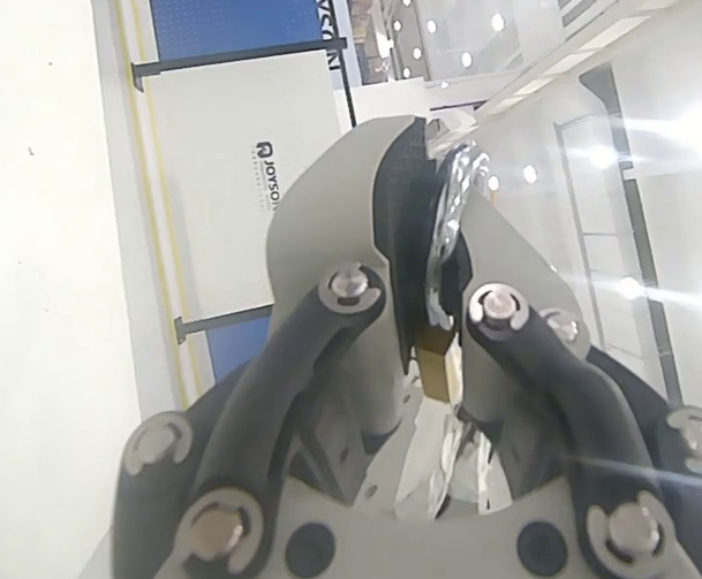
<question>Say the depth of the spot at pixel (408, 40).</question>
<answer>6205 mm</answer>
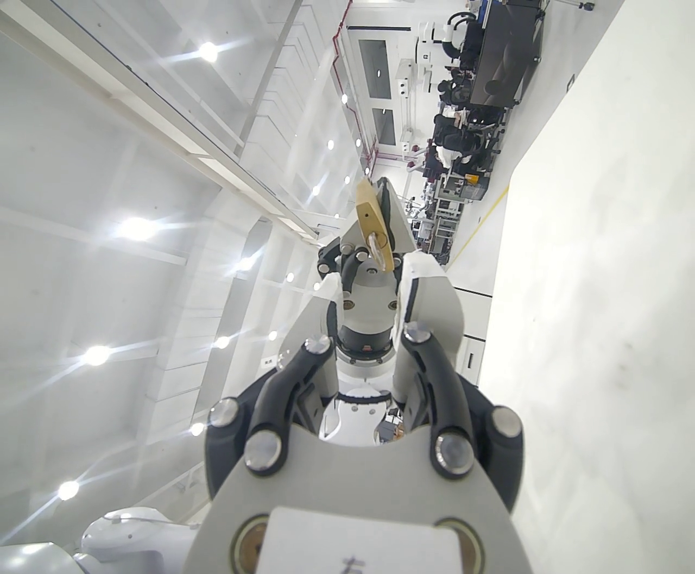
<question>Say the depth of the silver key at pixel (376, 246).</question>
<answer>143 mm</answer>
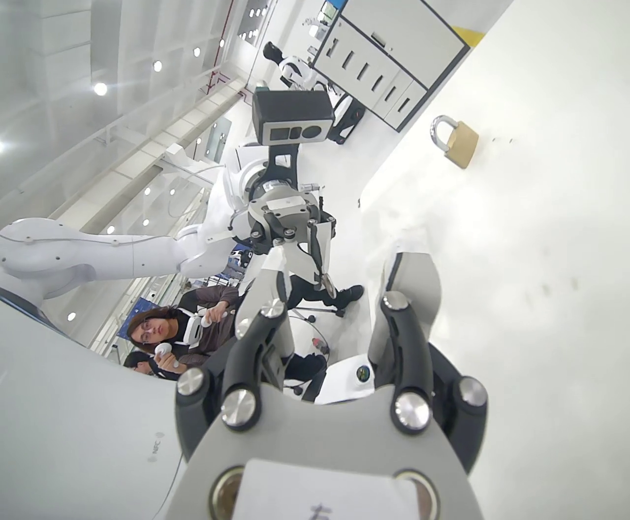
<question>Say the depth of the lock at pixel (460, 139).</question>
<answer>267 mm</answer>
